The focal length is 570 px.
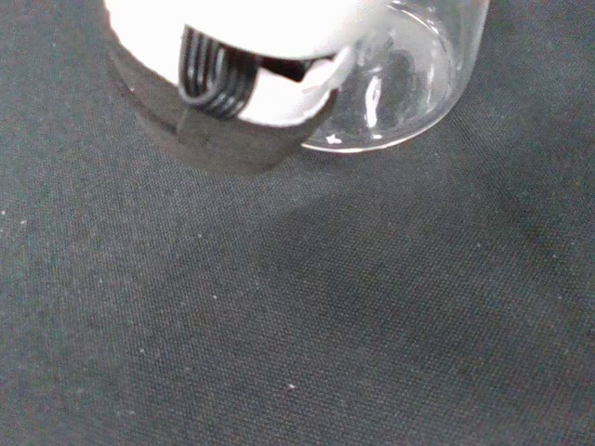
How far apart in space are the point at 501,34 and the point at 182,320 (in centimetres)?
11.8

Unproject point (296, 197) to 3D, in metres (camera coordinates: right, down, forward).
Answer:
(-0.001, -0.006, 0.136)

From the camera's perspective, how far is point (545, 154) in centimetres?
13.8

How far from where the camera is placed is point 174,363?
4.57 inches

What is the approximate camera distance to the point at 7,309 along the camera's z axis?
0.12 meters

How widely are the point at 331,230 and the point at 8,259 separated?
2.93 inches

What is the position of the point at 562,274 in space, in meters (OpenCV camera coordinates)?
(0.056, 0.011, 0.121)

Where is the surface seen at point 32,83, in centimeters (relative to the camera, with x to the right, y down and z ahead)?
(-7.6, -4.0, 16.3)

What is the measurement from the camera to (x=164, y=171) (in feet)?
0.47

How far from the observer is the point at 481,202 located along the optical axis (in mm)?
132

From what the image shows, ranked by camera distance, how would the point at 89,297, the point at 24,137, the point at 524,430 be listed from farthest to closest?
the point at 24,137
the point at 89,297
the point at 524,430

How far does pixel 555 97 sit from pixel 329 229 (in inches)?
2.77

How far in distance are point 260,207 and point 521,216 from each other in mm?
60

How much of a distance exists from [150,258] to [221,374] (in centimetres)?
3.3

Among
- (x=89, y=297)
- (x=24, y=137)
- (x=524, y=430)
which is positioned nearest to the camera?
(x=524, y=430)

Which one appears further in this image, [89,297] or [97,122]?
[97,122]

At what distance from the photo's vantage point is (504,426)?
0.11 metres

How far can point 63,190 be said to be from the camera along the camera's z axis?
14.1cm

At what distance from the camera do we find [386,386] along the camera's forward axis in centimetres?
11.1

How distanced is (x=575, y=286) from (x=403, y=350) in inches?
1.54

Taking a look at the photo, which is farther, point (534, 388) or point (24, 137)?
point (24, 137)

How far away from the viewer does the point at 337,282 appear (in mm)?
123

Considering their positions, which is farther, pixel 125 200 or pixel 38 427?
pixel 125 200
